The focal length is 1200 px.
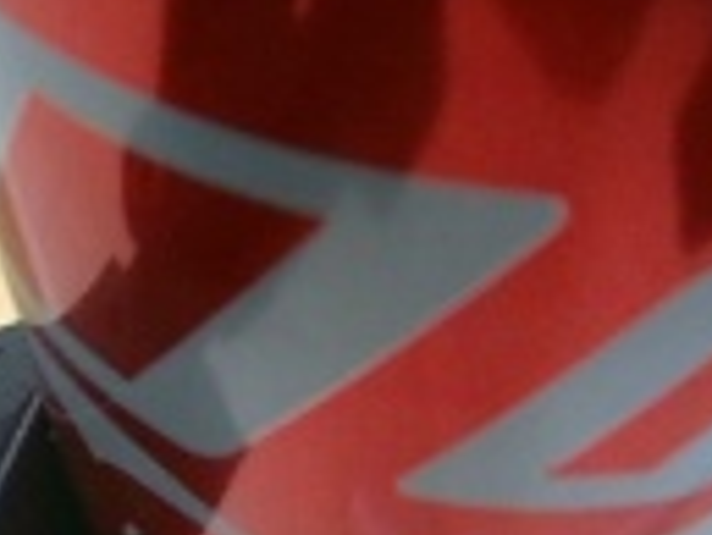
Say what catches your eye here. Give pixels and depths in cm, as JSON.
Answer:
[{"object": "red can", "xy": [482, 206], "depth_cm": 4.6}]

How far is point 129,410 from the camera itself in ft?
0.21

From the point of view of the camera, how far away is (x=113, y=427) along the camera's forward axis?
6.6cm

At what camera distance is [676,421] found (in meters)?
0.06

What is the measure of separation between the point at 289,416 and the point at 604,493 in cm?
1.6

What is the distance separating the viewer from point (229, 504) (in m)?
0.06

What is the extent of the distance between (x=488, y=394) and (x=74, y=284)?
0.82 inches

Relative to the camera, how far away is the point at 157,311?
0.182ft

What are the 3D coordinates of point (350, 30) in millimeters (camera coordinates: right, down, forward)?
(0, -8, 42)

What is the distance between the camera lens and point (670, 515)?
0.06 metres

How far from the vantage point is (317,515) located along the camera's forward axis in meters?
0.06

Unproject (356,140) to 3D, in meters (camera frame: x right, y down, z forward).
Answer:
(0.000, -0.005, 0.045)

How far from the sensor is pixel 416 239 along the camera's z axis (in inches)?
1.88
